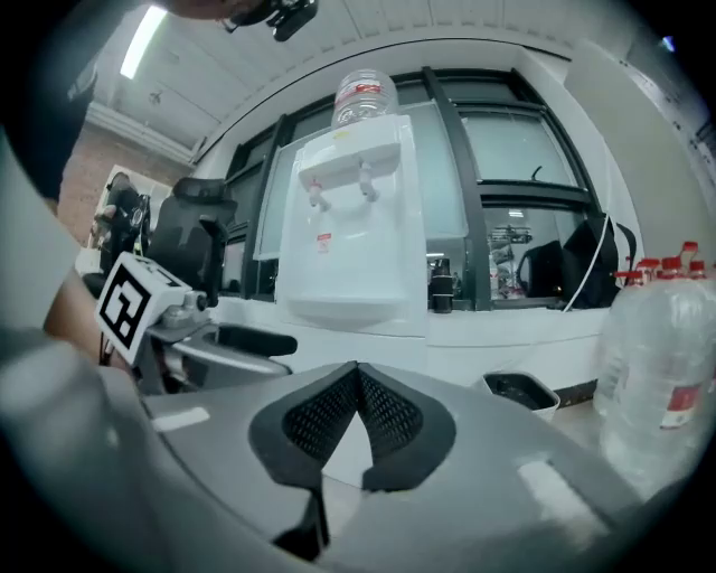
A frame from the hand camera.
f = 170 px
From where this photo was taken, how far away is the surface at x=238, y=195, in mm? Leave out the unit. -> 1658
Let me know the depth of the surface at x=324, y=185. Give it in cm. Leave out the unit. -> 35
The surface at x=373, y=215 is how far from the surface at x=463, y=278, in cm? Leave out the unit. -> 76
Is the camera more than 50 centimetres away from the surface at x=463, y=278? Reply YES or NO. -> YES
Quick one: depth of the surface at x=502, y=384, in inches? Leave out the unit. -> 15
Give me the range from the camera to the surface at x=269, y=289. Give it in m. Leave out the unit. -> 1.37
